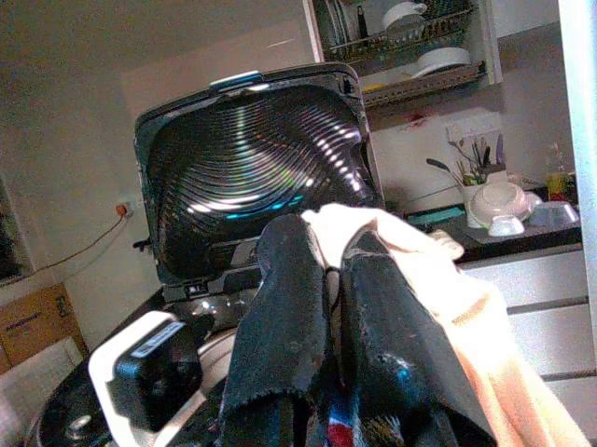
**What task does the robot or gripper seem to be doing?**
Handling a cloth in a kitchen

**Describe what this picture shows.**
A gripper with dark-covered fingers is next to a pale peach cloth in a kitchen, with an open black ridged lid behind it and dishes and utensils on a shelf and counter.

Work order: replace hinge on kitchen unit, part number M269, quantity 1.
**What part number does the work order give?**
The part number is M269.

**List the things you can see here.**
Gripper, peach cloth, open black lid, dish rack, plates, bowls, utensils, white drawers, cardboard box, bottle, cable

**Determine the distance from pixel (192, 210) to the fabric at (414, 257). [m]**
0.683 m

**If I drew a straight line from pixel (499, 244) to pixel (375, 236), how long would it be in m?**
1.076 m

